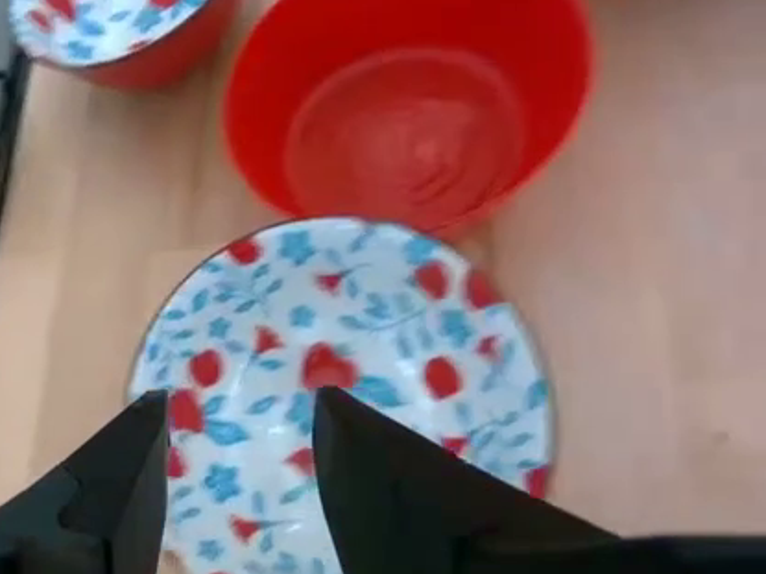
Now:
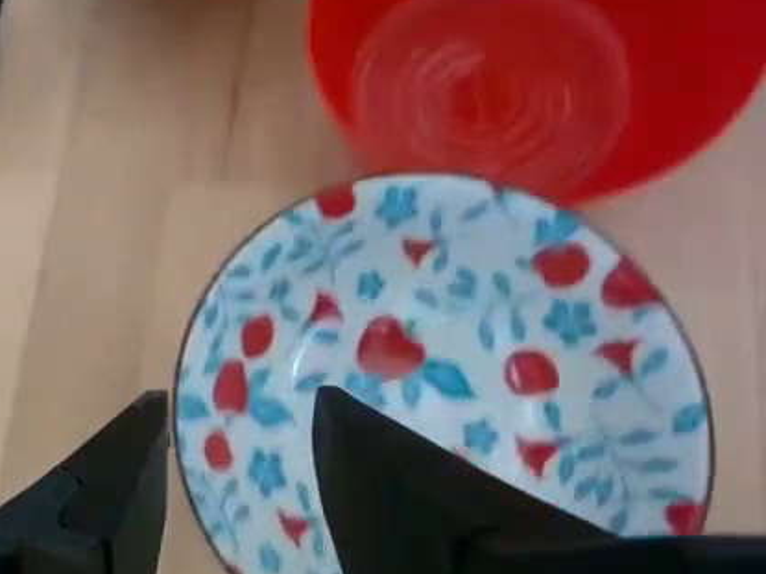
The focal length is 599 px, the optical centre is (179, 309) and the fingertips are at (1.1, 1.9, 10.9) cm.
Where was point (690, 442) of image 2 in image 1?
[536, 416]
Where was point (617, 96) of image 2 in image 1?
[511, 121]
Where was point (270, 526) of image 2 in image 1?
[220, 527]
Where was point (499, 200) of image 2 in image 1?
[370, 232]
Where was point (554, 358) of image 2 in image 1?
[455, 361]
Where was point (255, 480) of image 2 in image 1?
[210, 489]
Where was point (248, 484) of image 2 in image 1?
[202, 492]
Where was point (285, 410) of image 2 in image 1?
[241, 429]
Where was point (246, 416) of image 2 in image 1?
[201, 435]
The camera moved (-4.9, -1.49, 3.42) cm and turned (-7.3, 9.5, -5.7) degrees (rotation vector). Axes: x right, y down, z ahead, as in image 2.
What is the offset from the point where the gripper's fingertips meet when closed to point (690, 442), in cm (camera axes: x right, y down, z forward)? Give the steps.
Same point in image 1: (536, 416)
Lens distortion: small
Corrected for the turn = (536, 416) rotated by (7.3, -9.5, 5.7) degrees = (401, 360)
Parallax in x = 401 - 690 = -289 px
Pixels from centre = 401 - 179 = 222 px
Depth = (focal length × move right - pixels from centre × move ahead) / parallax = (599 × (-4.9) - 222 × 3.42) / (-289) = (-2935.1 - 759.24) / (-289) = -3694.34 / (-289) = 12.8 cm
Right of the camera ≈ 11.1 cm
Down from the camera ≈ 2.9 cm
Offset = (right, down, depth) - fingertips = (11.1, 2.9, 12.8) - (1.1, 1.9, 10.9) = (10.0, 1.0, 1.9) cm
Between the fingers? no
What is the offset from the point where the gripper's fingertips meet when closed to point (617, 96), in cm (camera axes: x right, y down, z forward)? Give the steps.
Same point in image 1: (511, 121)
Lens distortion: small
Corrected for the turn = (511, 121) rotated by (7.3, -9.5, 5.7) degrees = (422, 80)
Parallax in x = 422 - 617 = -195 px
Pixels from centre = 422 - 179 = 243 px
Depth = (focal length × move right - pixels from centre × move ahead) / parallax = (599 × (-4.9) - 243 × 3.42) / (-195) = (-2935.1 - 831.06) / (-195) = -3766.16 / (-195) = 19.3 cm
Right of the camera ≈ 14.3 cm
Down from the camera ≈ -7.0 cm
Offset = (right, down, depth) - fingertips = (14.3, -7.0, 19.3) - (1.1, 1.9, 10.9) = (13.2, -8.9, 8.4) cm
Between the fingers? no
